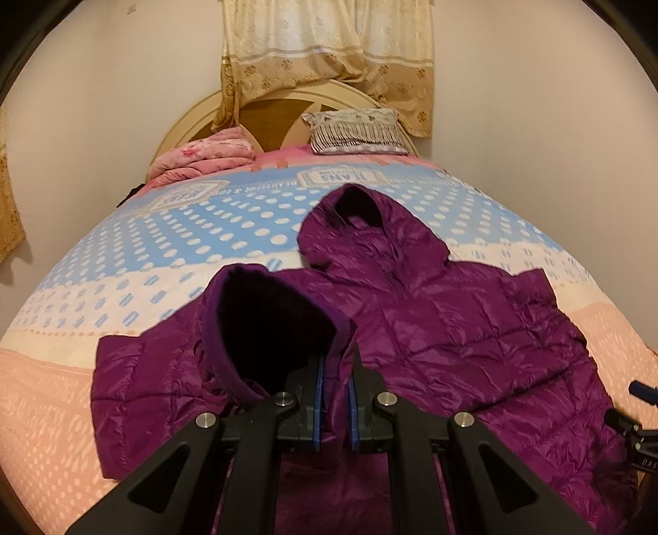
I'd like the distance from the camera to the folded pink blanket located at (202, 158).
100.3 centimetres
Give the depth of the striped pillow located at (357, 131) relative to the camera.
123.9 centimetres
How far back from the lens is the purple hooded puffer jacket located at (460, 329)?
23.7 centimetres
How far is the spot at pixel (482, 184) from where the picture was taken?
166.2 centimetres
